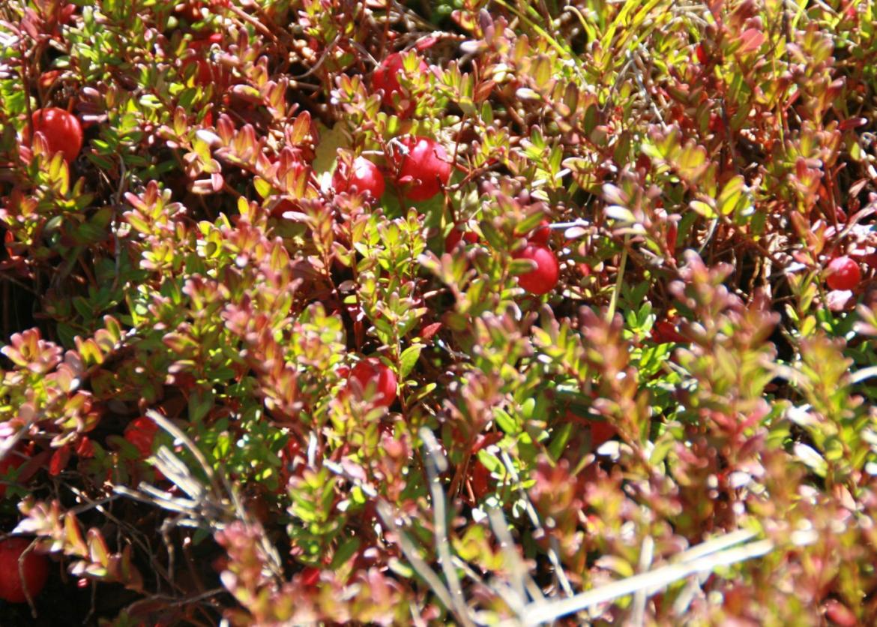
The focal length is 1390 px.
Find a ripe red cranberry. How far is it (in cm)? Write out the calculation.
Position in the image: (392, 79)
Opposite edges: (393, 52), (402, 117)
Size in pixels = sqrt((402 - 393)^2 + (117 - 52)^2) = 66 px
True size ≈ 1.6 cm
Depth = focal length * true size / size in pixels = 1390 * 1.6 / 66 = 33.7 cm
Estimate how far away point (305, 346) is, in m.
0.286
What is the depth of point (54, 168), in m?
0.324
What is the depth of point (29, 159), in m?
0.324
